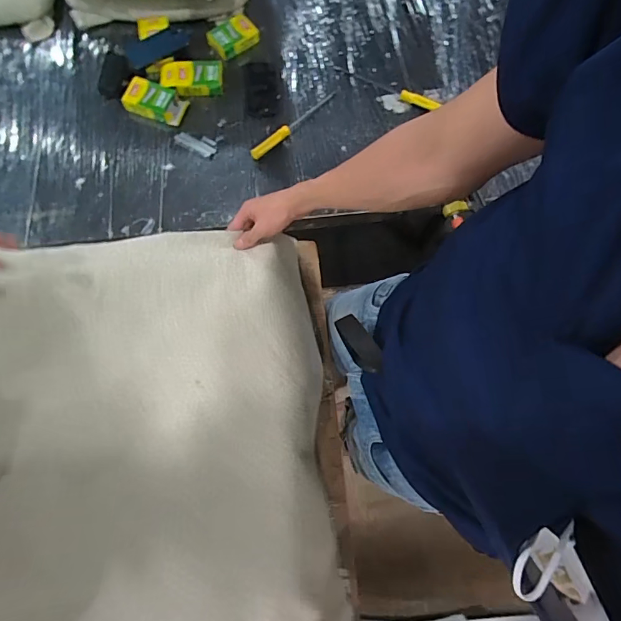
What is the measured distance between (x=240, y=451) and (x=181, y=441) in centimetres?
8.6

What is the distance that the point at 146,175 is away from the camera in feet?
3.288

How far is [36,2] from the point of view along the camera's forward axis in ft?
3.659

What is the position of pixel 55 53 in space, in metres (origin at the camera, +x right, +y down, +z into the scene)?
(-0.671, -0.676, 1.078)

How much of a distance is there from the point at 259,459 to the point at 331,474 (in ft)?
0.413

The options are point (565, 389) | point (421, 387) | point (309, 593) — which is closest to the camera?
point (565, 389)

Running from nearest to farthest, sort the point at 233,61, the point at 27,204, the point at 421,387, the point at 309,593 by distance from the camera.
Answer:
the point at 421,387 < the point at 309,593 < the point at 27,204 < the point at 233,61

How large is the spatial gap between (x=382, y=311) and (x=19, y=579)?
57.0cm

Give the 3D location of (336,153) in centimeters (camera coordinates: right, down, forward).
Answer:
(6.7, -40.2, 105.3)

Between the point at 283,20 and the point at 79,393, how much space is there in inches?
44.58

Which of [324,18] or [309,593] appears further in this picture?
[324,18]

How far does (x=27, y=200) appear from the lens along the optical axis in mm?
980

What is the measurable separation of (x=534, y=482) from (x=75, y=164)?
1.125 meters

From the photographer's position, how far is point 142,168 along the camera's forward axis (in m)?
1.009

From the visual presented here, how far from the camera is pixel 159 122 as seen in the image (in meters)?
1.037

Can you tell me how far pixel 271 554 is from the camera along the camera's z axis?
0.511 meters

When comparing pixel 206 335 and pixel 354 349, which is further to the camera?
pixel 206 335

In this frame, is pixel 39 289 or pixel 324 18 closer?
pixel 39 289

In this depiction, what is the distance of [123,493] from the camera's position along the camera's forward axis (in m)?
0.539

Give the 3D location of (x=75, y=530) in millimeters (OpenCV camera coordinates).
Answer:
(-309, 290, 520)

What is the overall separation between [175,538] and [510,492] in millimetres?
455

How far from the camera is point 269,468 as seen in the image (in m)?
0.540

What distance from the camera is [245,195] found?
3.296ft
